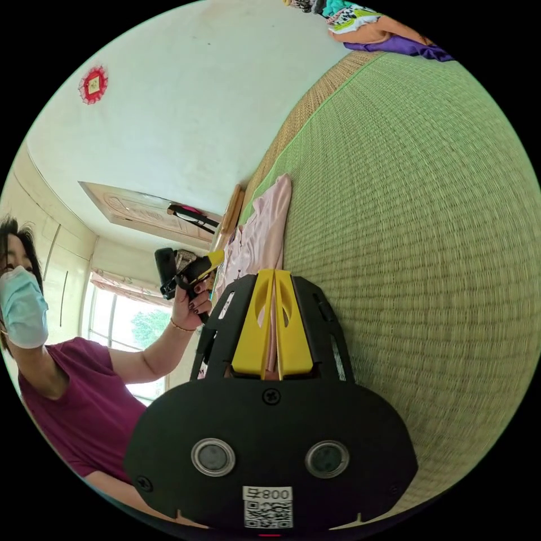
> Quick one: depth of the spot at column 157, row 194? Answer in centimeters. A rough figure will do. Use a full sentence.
From where the picture was taken, the spot at column 157, row 194 is about 113 centimeters away.
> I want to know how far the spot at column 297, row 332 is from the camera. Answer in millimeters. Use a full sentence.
The spot at column 297, row 332 lies at roughly 74 millimeters from the camera.
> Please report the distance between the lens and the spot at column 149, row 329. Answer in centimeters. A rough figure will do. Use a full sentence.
The depth of the spot at column 149, row 329 is 256 centimeters.
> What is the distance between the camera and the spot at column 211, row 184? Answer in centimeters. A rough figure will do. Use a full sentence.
In this image, the depth of the spot at column 211, row 184 is roughly 102 centimeters.
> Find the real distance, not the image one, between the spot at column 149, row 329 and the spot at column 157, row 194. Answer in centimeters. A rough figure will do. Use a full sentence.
A string stretched from the spot at column 149, row 329 to the spot at column 157, row 194 would measure 275 centimeters.
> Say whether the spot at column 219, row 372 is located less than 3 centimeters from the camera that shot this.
No.
